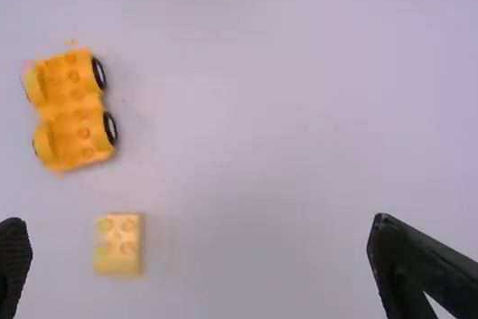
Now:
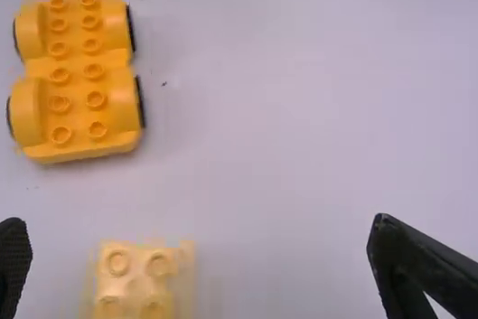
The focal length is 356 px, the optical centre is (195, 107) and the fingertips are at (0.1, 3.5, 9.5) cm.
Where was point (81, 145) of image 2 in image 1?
[79, 161]
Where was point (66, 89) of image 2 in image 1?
[65, 127]
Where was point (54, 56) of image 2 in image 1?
[54, 104]
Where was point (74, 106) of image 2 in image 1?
[71, 137]
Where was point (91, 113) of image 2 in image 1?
[81, 141]
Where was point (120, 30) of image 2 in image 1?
[91, 79]
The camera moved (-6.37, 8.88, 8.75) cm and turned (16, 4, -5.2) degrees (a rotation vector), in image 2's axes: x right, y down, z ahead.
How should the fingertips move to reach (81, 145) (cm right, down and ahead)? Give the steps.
In image 1: (79, 161)
Lens distortion: small
Without the rotation = (79, 161) rotated by (-16, -4, 5.2) degrees = (30, 259)
Parallax in y = 259 - 145 = 114 px
Pixels from centre = 259 - 107 = 152 px
Depth = (focal length × move down - pixels from centre × move ahead) / parallax = (356 × 8.88 - 152 × 8.75) / 114 = (3161.28 - 1330) / 114 = 1831.28 / 114 = 16.1 cm
Right of the camera = (x - centre x) × depth / focal length = (81 - 195) × 16.1 / 356 = -5.2 cm
Down from the camera = (y - centre y) × depth / focal length = (145 - 107) × 16.1 / 356 = 1.7 cm
Offset = (right, down, depth) - fingertips = (-5.2, 1.7, 16.1) - (0.1, 3.5, 9.5) = (-5.3, -1.8, 6.6) cm
Would the fingertips close on that exact spot? no
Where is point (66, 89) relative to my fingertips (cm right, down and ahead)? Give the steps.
In image 1: (65, 127)
Lens distortion: small
Without the rotation = (65, 127) rotated by (-16, -4, 5.2) degrees = (22, 219)
Parallax in y = 219 - 89 = 130 px
Pixels from centre = 219 - 107 = 112 px
Depth = (focal length × move down - pixels from centre × move ahead) / parallax = (356 × 8.88 - 112 × 8.75) / 130 = (3161.28 - 980) / 130 = 2181.28 / 130 = 16.8 cm
Right of the camera = (x - centre x) × depth / focal length = (66 - 195) × 16.8 / 356 = -6.1 cm
Down from the camera = (y - centre y) × depth / focal length = (89 - 107) × 16.8 / 356 = -0.8 cm
Offset = (right, down, depth) - fingertips = (-6.1, -0.8, 16.8) - (0.1, 3.5, 9.5) = (-6.2, -4.3, 7.3) cm
Would the fingertips close on that exact spot? no
